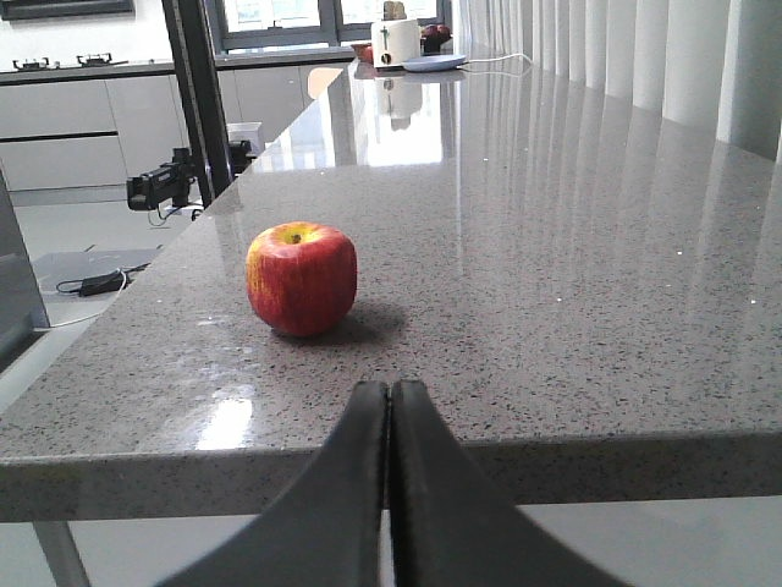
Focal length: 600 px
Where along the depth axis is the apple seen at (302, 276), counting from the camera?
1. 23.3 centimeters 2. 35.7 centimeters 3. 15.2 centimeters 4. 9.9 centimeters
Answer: 2
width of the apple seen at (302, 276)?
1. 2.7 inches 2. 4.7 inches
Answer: 1
